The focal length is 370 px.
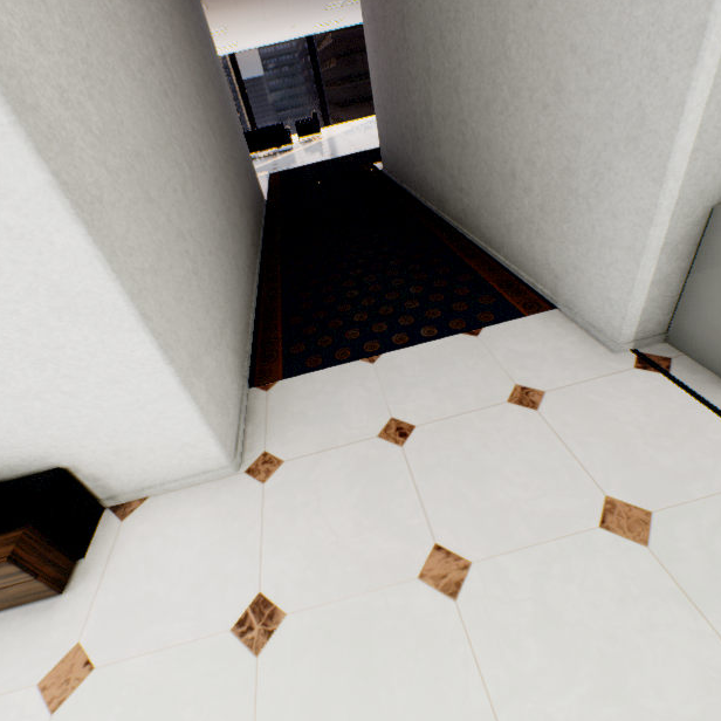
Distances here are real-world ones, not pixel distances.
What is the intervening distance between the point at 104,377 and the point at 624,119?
265 centimetres

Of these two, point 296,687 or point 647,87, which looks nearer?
point 296,687

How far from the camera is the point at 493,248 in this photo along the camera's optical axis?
136 inches

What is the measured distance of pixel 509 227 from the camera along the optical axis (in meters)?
3.08

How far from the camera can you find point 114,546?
6.03 ft

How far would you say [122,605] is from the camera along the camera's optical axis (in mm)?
1602

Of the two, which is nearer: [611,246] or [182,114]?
[611,246]

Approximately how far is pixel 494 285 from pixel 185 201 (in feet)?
7.77

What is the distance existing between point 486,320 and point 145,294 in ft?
7.10

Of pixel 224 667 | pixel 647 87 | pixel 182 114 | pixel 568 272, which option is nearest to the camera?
pixel 224 667

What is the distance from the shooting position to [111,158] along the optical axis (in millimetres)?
1552

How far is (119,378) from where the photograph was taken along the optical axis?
63.1 inches

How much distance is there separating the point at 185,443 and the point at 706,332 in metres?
2.75

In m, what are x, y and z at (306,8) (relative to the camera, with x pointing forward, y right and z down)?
(8.90, -1.30, -8.40)

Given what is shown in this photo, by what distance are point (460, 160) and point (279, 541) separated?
3663 millimetres

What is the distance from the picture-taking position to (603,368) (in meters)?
2.16

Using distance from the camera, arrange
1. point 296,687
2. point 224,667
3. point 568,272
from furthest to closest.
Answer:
point 568,272 > point 224,667 > point 296,687

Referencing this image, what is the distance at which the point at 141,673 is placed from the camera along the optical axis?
1.39 meters

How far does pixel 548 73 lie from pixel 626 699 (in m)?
2.91

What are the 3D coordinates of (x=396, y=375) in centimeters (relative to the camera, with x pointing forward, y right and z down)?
(245, 23, 10)

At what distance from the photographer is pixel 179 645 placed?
1.44 metres

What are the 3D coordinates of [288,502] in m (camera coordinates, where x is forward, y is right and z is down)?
(1.85, -0.35, 0.70)

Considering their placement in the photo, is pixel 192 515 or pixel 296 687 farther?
pixel 192 515
